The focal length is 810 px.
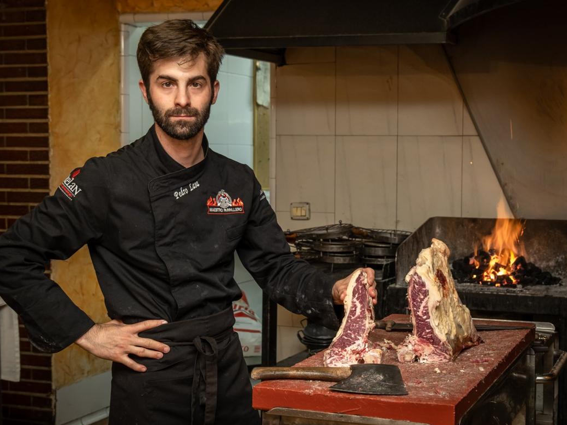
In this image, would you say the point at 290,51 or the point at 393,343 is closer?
the point at 393,343

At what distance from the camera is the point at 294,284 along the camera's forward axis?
8.50ft

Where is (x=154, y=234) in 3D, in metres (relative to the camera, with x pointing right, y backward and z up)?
(-0.38, -2.39, -0.06)

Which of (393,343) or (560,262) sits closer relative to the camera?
(393,343)

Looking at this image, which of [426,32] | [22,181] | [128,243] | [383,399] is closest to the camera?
[383,399]

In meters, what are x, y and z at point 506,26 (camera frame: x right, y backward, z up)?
(1.16, -4.24, 0.97)

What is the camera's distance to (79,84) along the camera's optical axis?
5040mm

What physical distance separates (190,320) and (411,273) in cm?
67

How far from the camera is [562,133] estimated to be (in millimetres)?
4201

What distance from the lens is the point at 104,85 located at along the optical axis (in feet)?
17.3

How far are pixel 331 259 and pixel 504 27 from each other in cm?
152

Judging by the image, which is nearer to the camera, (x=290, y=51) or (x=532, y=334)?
(x=532, y=334)

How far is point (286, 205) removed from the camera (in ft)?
17.3

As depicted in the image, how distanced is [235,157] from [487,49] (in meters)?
2.67

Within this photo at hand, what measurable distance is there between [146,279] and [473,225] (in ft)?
8.75

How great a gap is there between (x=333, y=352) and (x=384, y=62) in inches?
120

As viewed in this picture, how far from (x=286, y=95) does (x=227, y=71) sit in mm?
1411

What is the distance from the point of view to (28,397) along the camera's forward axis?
499cm

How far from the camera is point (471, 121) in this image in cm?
479

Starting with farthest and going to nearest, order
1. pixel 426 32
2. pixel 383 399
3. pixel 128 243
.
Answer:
pixel 426 32 > pixel 128 243 > pixel 383 399

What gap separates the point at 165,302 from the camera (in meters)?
2.39

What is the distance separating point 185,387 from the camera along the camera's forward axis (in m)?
2.39

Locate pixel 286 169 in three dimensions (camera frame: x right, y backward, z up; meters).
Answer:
(0.02, -5.25, 0.28)
